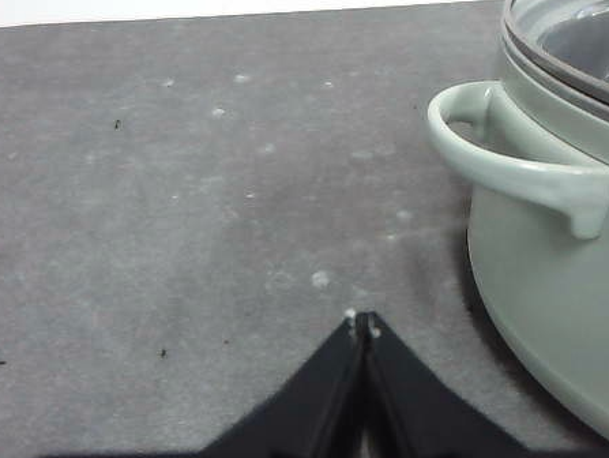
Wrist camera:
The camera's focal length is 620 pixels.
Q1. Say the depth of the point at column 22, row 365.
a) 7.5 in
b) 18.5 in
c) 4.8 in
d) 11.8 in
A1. d) 11.8 in

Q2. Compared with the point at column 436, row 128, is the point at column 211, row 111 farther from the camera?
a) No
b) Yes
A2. b) Yes

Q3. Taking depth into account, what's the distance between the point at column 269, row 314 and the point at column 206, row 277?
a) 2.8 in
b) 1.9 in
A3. b) 1.9 in

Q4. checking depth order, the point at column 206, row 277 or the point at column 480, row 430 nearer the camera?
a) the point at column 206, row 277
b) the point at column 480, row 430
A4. b) the point at column 480, row 430

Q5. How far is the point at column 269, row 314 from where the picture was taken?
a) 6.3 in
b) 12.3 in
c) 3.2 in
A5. b) 12.3 in

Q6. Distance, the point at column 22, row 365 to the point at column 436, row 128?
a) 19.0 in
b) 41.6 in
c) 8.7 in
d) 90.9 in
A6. c) 8.7 in

